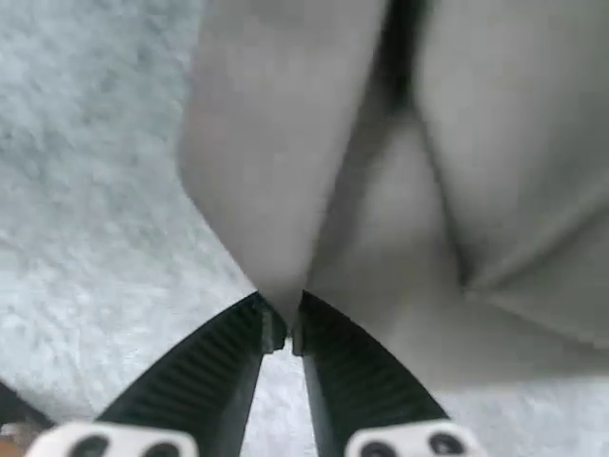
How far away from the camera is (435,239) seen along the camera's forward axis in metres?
0.131

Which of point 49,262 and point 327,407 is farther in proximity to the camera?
point 49,262

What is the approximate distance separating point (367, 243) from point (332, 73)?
5.0 cm

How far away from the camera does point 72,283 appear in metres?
0.162

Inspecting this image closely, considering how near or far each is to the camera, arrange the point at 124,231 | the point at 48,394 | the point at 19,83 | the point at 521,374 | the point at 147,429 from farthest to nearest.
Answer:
the point at 48,394 > the point at 521,374 > the point at 124,231 > the point at 19,83 > the point at 147,429

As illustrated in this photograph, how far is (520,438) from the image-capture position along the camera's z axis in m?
0.196

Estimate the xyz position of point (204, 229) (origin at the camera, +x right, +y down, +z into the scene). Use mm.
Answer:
(-36, 0, 140)

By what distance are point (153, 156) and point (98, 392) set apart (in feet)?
0.467

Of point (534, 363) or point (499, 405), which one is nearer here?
point (534, 363)

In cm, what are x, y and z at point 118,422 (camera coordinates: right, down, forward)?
(-3.5, 3.5, 7.8)

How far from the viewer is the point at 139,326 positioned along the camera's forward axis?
0.569ft

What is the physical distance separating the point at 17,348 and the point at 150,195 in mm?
118

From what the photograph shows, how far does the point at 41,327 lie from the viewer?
0.180 m

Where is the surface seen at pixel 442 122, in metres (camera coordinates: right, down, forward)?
(0.031, -0.026, 0.105)

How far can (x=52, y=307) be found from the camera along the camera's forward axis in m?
0.171

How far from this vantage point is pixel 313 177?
4.58 inches

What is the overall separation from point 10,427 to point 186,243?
17.9 cm

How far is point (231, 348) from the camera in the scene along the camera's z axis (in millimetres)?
103

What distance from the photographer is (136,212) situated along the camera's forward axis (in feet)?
0.452

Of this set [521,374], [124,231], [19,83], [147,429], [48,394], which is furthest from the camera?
[48,394]

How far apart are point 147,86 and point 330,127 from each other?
4.9cm

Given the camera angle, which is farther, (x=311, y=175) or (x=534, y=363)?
(x=534, y=363)
